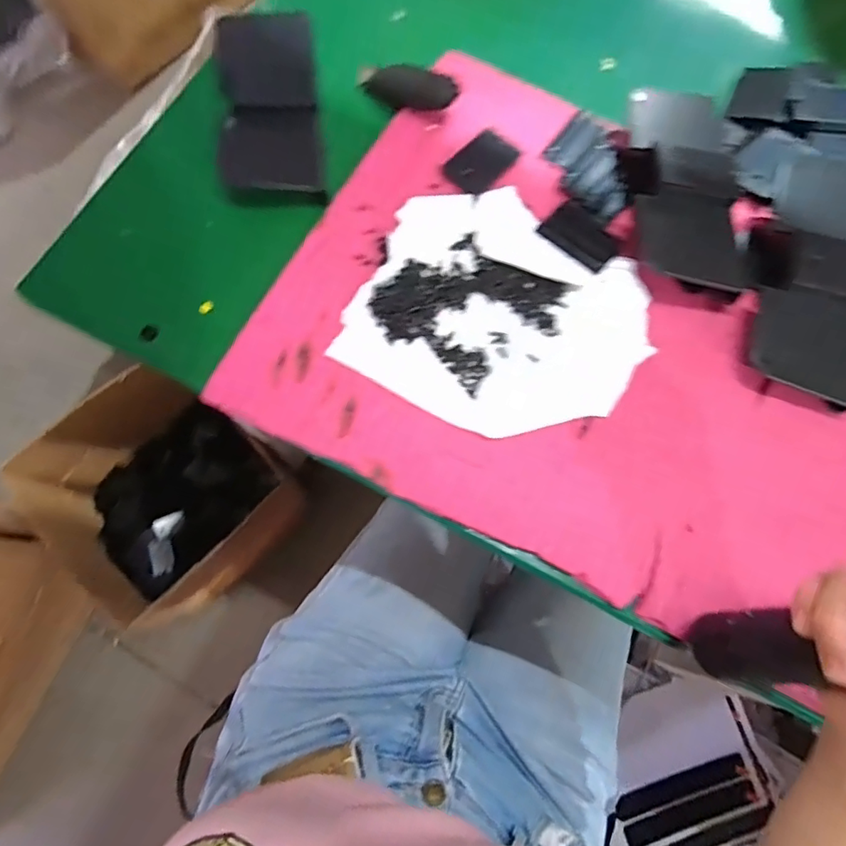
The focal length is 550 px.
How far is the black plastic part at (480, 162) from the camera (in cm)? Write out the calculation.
Opposite edges: (456, 187), (503, 139)
True size ≈ 4.9 cm
Size in pixels = √((503 - 456)² + (187 - 139)²) = 67 px
Distance = focal length × true size / size in pixels = 550 × 4.9 / 67 = 40.2 cm
